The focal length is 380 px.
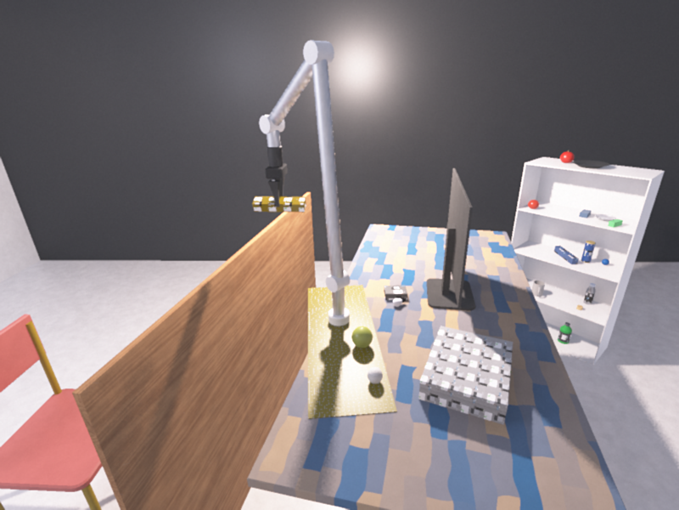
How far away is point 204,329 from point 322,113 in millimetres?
776

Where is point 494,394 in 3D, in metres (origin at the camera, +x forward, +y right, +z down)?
(0.919, 0.374, 0.337)

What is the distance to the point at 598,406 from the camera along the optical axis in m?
2.084

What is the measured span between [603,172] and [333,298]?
173.1cm

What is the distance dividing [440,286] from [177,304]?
95.8 cm

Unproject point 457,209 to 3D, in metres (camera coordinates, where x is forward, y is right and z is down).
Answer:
(1.343, 0.414, -0.160)

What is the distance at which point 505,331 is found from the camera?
125.4 cm

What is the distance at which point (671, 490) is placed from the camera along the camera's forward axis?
1658 mm

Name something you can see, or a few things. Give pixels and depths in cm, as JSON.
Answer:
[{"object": "ball", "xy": [374, 375], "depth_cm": 102.8}, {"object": "box", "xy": [283, 204], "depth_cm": 133.0}, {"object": "monitor", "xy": [454, 256], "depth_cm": 134.8}]

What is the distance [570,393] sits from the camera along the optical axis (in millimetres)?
1002

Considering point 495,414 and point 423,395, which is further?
point 423,395

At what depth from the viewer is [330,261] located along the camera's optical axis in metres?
1.226

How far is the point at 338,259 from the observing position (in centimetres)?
121.5

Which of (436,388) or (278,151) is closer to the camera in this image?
(436,388)

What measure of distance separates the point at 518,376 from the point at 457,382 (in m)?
0.223

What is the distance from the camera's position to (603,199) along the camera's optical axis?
230.0cm

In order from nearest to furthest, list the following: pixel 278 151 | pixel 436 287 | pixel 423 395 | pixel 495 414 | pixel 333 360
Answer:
pixel 495 414
pixel 423 395
pixel 333 360
pixel 278 151
pixel 436 287

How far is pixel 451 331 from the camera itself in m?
1.156
